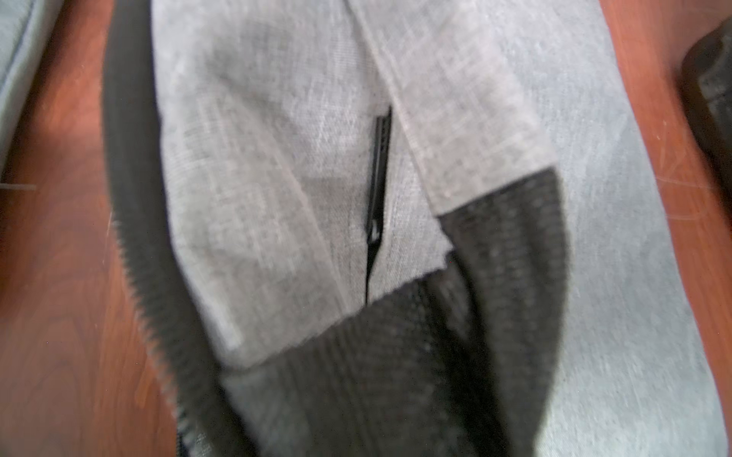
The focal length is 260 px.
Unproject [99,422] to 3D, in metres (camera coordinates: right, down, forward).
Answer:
(-0.147, 0.103, 0.145)

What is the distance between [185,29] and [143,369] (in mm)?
174

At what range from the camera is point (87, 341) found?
15.1 centimetres

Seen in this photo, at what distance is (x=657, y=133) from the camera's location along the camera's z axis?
201mm

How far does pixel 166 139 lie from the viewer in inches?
2.55

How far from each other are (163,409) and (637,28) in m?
0.469

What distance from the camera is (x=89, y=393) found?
14.7 centimetres

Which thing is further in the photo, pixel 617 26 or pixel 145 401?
pixel 617 26

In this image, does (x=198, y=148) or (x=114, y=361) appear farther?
(x=114, y=361)

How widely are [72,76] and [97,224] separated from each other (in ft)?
0.335

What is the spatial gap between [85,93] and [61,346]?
15.4cm

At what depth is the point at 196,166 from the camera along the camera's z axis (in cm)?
6.4

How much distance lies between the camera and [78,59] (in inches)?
7.06

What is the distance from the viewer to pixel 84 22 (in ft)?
0.604

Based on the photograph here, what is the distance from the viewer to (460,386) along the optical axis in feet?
0.196

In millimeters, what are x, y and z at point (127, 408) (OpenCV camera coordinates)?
(-134, 98, 148)
